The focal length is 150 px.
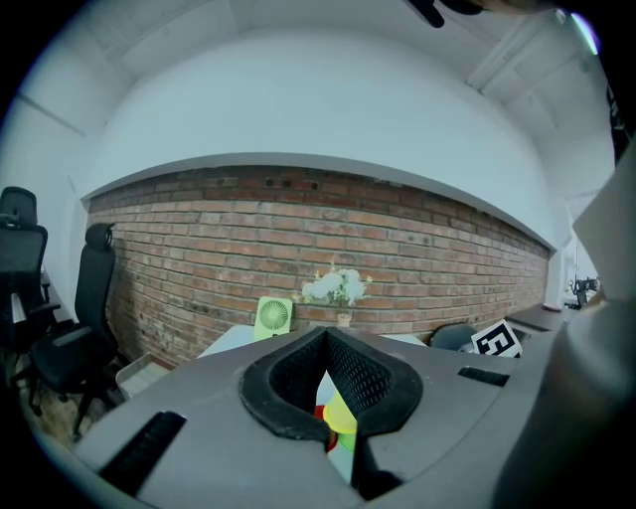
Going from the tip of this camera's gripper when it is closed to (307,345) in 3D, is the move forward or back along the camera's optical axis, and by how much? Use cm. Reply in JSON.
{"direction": "back", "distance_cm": 2.4}

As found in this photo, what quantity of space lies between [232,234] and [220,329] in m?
0.433

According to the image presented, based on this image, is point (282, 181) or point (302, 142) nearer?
point (302, 142)

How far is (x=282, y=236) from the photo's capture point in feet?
1.931

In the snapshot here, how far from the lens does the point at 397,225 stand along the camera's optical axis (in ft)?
2.010

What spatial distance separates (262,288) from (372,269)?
1.487 feet

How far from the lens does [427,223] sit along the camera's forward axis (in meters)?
0.621

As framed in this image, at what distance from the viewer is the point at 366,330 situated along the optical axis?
593 millimetres

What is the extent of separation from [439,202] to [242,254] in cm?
95.6

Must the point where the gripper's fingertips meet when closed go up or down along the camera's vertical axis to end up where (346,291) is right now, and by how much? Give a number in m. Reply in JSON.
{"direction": "down", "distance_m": 0.051}

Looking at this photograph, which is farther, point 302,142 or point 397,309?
point 397,309

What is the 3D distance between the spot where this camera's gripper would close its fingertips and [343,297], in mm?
309

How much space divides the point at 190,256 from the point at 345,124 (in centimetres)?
86.3

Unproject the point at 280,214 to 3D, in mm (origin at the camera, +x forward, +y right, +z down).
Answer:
(591, -170, -162)

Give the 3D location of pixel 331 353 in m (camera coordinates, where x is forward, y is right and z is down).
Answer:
(0.096, 0.006, 0.071)

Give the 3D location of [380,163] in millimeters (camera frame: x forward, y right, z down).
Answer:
(466, 203, -319)

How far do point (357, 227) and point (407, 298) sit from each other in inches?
15.43

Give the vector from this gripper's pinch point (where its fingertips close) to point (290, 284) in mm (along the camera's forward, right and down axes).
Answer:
(475, -134, 70)

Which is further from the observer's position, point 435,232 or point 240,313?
point 435,232

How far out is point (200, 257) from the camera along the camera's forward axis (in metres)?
0.567

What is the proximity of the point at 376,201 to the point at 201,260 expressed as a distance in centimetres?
81.6

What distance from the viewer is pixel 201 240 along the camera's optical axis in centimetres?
57.0

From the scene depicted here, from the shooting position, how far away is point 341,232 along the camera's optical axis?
601mm

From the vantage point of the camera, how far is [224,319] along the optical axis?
1.848 ft

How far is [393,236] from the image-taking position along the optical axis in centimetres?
61.1
